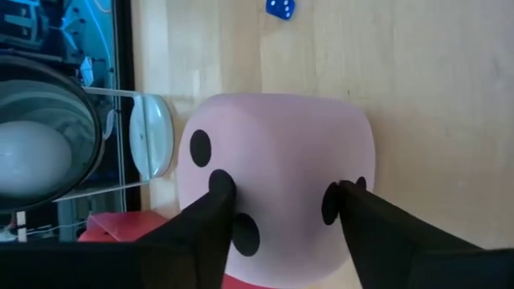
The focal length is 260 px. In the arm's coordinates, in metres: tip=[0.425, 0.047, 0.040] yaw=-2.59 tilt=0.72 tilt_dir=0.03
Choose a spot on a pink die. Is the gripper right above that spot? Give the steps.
Pink die: at (277, 177)
Going straight down, the gripper lands at: (283, 192)
Offset right in the image ≈ 0.010 m (as if seen from straight overhead; perspective puts the point's pixel left of the landing spot)
Offset up in the image ≈ 0.009 m
Image right, in the arm's axes = (cos(yaw), sin(yaw)) = (cos(-2.59), sin(-2.59)) = (-0.852, -0.524)
Image up, in the arm's axes = (-sin(yaw), cos(yaw)) = (0.524, -0.852)
Move = offset right * image right + offset up * image up = 0.010 * (-0.852, -0.524) + 0.009 * (0.524, -0.852) = (-0.004, -0.013) m
Target = tip + move = (0.425, 0.047) + (-0.004, -0.013) = (0.421, 0.034) m
Length of the move = sqrt((-0.004)^2 + (-0.013)^2) = 0.014 m
Lined up (within 0.02 m)? 0.014 < 0.02, so yes
